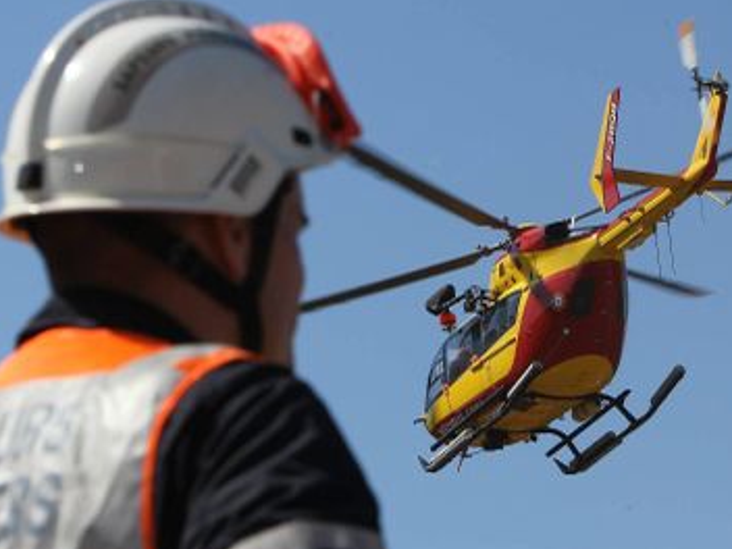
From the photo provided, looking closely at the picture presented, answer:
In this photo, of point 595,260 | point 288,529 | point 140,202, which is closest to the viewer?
point 288,529

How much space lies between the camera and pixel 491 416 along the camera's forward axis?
33614mm

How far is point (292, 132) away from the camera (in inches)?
108

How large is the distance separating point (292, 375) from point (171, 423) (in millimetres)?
151

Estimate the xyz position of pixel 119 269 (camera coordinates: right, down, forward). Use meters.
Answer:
(-0.32, -0.01, 2.68)

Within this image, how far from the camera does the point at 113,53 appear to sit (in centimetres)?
274

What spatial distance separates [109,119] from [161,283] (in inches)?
9.2

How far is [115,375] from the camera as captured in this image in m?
2.47

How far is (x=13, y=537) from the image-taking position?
7.88 ft

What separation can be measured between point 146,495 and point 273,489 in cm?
18

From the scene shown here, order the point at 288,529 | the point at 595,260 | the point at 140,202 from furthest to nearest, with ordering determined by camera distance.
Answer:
1. the point at 595,260
2. the point at 140,202
3. the point at 288,529

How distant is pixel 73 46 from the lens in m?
2.82

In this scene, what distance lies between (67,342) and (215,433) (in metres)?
0.46

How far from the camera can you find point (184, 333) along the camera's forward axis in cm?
266

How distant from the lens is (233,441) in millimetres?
2255

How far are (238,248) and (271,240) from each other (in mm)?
66

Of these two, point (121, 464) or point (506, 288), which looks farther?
point (506, 288)

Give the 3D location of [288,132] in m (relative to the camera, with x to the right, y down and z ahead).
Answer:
(-0.10, -0.19, 2.74)

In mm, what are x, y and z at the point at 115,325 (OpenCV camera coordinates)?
(-325, 66, 2662)

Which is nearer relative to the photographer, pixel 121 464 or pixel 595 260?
pixel 121 464

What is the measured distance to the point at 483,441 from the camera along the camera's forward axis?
34983 millimetres

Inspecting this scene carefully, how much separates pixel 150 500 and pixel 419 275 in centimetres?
3408

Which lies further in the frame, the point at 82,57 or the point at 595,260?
the point at 595,260
